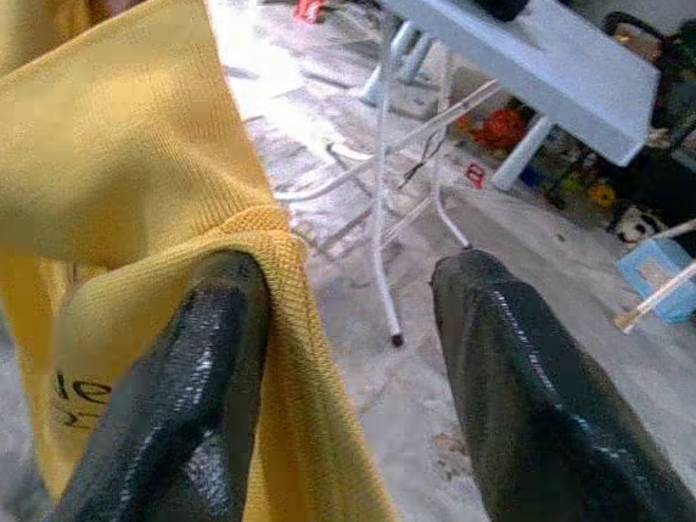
[request] Camera-to-surface at x=359, y=504 range? Report lengths in cm. No need to be exact. Leave out the unit.
[reply] 10
[request] How far off is the surface at x=258, y=290 from whoever took this picture? Report lengths in cm. No need to be exact. Leave out the unit.
[reply] 8
[request] Let me check the distance from the surface at x=359, y=504 to the surface at x=258, y=290. Report lengths in cm. No need to be exact. Leave out the unit.
[reply] 5
[request] How far does the surface at x=411, y=318 lie from the point of view of this shot? Report lengths in cm. No need to be exact. Leave out the unit.
[reply] 126
[request] Estimate the distance between the camera and the surface at x=90, y=353. Report lengths in cm. No need to be exact. Leave out the unit.
[reply] 13
